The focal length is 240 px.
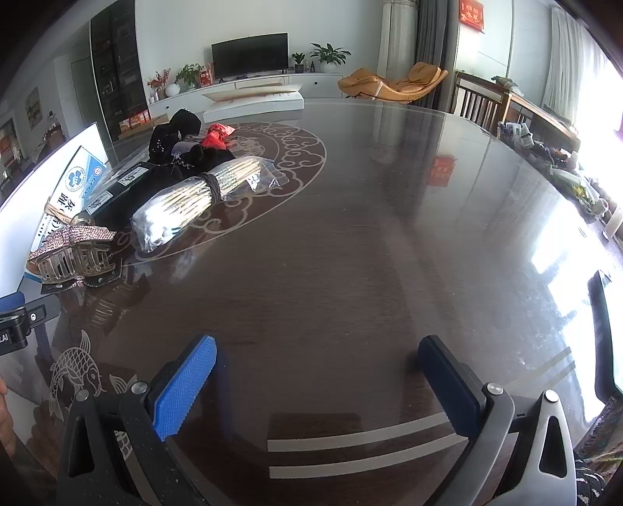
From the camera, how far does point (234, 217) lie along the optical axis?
0.183 meters

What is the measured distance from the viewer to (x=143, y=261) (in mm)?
154

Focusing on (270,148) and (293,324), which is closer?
(293,324)

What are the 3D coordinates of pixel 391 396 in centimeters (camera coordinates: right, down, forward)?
(3.6, 6.2, 10.0)

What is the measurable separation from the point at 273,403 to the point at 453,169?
31.5cm

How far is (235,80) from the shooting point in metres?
2.039

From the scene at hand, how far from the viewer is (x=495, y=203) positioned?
0.689 ft

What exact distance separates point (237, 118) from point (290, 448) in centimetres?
50.2

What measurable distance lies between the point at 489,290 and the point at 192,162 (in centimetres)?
27.2

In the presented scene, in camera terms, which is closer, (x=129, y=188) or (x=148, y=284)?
(x=148, y=284)

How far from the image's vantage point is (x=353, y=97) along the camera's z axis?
5.480 ft

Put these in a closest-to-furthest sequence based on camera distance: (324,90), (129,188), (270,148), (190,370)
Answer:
(190,370)
(129,188)
(270,148)
(324,90)

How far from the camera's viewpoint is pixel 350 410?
0.097 metres

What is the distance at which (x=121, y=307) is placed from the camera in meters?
0.127

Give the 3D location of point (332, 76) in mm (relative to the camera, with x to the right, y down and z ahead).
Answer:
(190, -2183, 2087)

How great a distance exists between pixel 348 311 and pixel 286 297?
0.118 ft

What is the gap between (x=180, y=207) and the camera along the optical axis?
5.95 inches

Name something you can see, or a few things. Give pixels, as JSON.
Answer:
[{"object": "cluttered sideboard", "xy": [545, 144]}]
